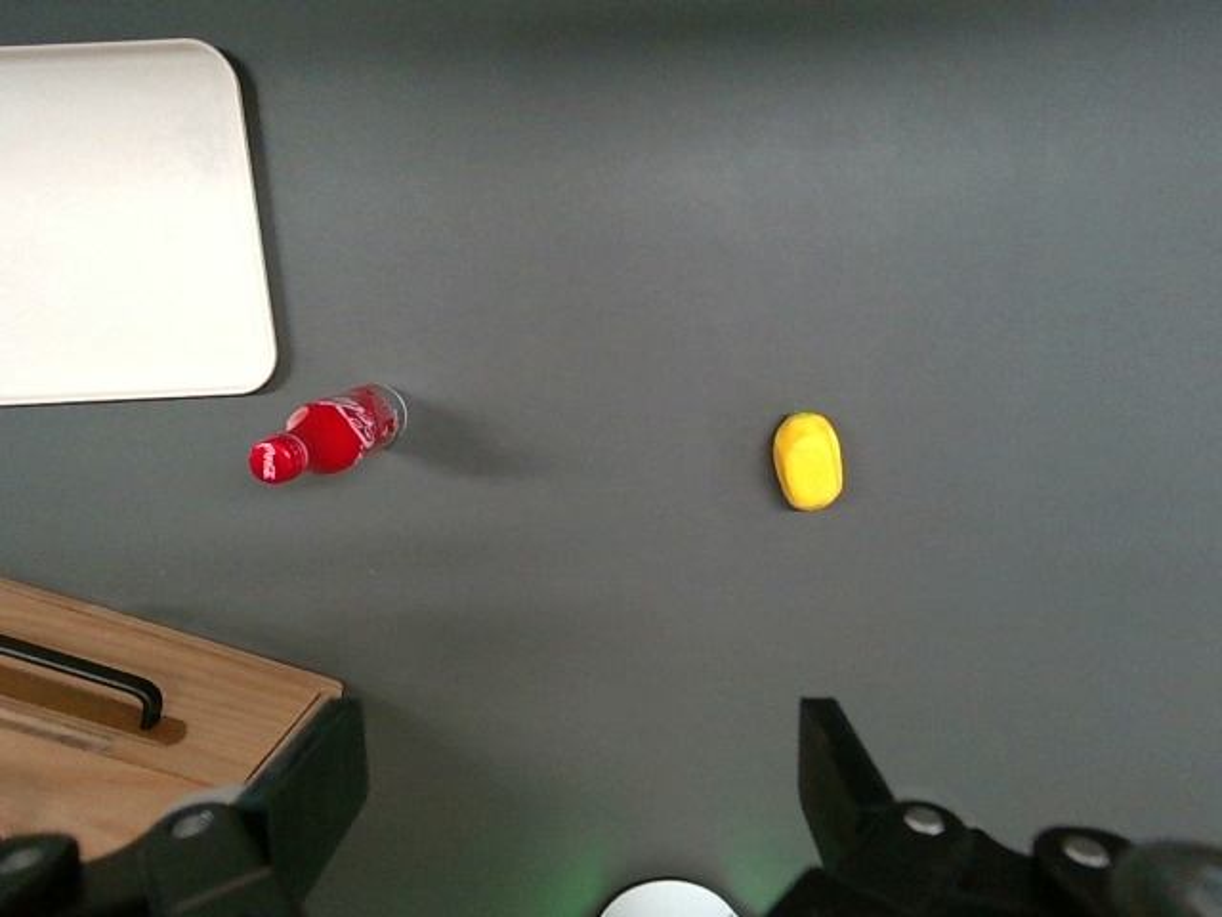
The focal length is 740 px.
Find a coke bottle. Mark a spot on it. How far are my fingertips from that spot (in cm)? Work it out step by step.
Where the fingertips would meet: pixel (573, 712), depth ≈ 15.5 cm
Coke bottle: pixel (329, 434), depth ≈ 48.5 cm
Ahead = object depth - fingertip depth = 48.5 - 15.5 = 33.0 cm
Right of the fingertips ≈ -18.2 cm
Down from the fingertips ≈ -7.0 cm
Total distance = √(ahead² + right² + down²) = √(33.0² + (-18.2)² + (-7.0)²) = 38.3 cm
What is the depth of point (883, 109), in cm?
56.7
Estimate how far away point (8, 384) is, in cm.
60.8
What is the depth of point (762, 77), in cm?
56.2
